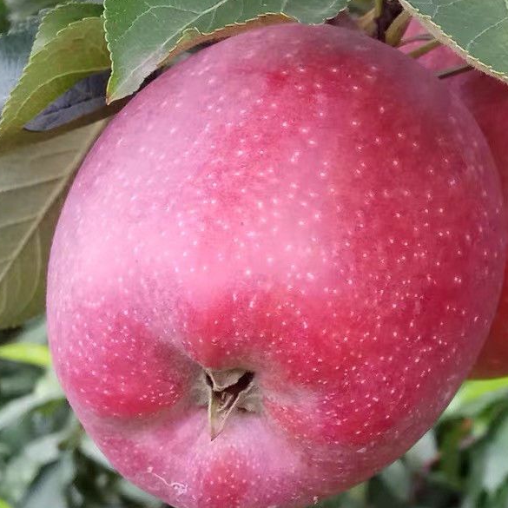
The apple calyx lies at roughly 220 millimetres from the camera.
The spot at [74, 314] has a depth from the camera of 219 millimetres.
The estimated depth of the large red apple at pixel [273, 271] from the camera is 204 millimetres.
